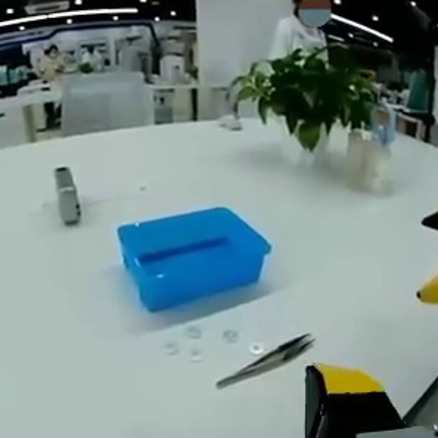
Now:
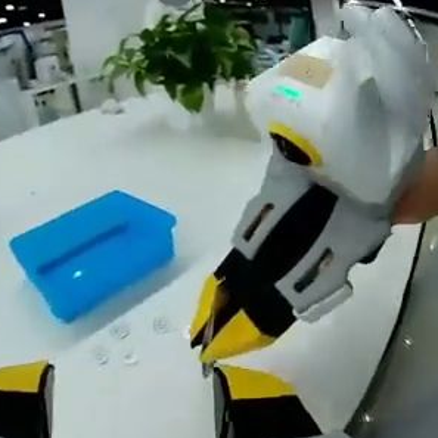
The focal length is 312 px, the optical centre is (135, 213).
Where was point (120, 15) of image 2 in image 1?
[250, 30]
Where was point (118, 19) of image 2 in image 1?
[248, 34]
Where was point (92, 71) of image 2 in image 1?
[215, 80]
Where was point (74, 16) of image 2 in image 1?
[204, 22]
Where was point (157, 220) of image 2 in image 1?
[253, 244]
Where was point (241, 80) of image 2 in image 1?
[356, 128]
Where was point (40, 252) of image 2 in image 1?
[143, 244]
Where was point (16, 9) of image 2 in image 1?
[149, 3]
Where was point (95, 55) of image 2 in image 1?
[221, 64]
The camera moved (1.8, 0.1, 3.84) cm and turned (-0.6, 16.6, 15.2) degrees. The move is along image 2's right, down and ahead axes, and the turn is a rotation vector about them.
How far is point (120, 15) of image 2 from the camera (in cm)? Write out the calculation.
Match in image 1: (250, 30)
Lens distortion: too large to triangulate
Depth ~ 265.4 cm
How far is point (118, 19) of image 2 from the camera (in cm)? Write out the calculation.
Match in image 1: (248, 34)
Lens distortion: too large to triangulate
Depth ~ 268.7 cm
